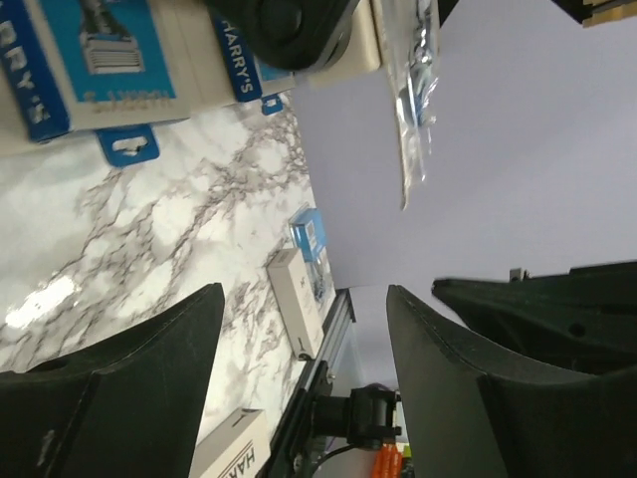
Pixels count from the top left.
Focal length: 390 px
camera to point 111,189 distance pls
Somewhere near 30.8 cm.

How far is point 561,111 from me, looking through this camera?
Estimated at 64.0 cm.

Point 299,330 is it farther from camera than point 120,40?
Yep.

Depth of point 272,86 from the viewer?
That's 45.5 cm.

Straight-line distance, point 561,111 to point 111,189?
The distance is about 68.0 cm.

